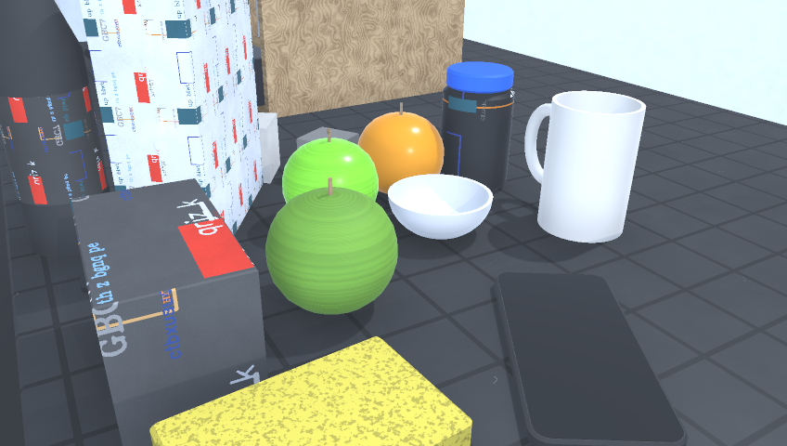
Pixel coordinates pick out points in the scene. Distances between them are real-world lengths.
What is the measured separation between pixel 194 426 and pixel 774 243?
0.44 meters

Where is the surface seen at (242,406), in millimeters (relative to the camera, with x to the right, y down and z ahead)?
(-64, 78, 272)

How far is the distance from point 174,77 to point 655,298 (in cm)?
33.3

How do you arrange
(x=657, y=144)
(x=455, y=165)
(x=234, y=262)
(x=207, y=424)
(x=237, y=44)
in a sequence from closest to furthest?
(x=207, y=424), (x=234, y=262), (x=237, y=44), (x=455, y=165), (x=657, y=144)

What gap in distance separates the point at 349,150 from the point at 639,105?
21.7 cm

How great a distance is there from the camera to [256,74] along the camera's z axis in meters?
0.76

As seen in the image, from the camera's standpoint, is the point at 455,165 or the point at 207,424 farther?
the point at 455,165

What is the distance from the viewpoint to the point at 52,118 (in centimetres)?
41.7

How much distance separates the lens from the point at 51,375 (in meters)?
0.34

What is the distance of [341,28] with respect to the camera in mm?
775

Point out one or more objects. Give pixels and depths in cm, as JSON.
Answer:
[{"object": "jar", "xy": [477, 122], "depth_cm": 53.5}, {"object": "bowl", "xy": [440, 201], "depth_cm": 52.6}]

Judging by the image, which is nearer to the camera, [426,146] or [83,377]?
[83,377]

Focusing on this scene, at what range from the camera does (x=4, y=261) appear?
2.25m

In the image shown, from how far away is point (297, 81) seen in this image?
2.520 feet

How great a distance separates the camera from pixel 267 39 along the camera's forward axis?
72.8cm

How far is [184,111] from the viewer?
1.291ft

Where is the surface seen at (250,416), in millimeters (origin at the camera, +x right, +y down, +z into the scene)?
(-60, 80, 266)

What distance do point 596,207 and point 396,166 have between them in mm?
159
